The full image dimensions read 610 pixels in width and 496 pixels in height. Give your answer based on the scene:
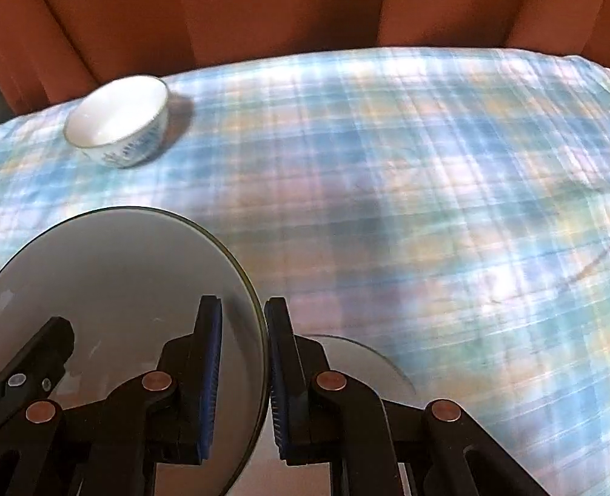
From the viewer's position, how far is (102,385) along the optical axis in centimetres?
13.3

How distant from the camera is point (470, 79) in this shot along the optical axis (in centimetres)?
44.2

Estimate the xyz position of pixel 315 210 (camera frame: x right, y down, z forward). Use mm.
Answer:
(9, -34, 340)

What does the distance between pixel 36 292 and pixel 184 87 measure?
0.406 meters

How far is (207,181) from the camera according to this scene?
36.3cm

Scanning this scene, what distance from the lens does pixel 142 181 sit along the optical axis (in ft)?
1.202

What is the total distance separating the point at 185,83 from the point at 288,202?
25.1 centimetres

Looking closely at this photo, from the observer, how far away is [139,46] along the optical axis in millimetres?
421

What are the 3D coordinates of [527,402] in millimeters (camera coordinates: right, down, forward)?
(181, 124, 241)

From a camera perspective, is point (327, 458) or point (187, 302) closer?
point (327, 458)

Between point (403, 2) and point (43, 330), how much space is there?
505 millimetres

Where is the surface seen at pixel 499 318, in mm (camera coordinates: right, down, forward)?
(164, 60, 279)

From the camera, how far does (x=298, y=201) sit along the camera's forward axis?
0.346 metres

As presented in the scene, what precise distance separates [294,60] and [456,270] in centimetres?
33.6

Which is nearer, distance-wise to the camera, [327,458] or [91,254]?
[327,458]

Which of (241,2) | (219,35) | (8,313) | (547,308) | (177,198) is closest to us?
(8,313)

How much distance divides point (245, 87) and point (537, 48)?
18.79 inches

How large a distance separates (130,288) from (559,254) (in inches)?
14.22

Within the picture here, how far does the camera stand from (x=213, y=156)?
0.382m

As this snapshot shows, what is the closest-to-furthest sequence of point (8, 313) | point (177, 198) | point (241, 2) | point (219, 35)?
point (8, 313)
point (177, 198)
point (241, 2)
point (219, 35)

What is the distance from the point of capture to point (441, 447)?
0.210 feet

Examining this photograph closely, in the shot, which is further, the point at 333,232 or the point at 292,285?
the point at 333,232

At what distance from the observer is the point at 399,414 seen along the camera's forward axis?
0.255 ft
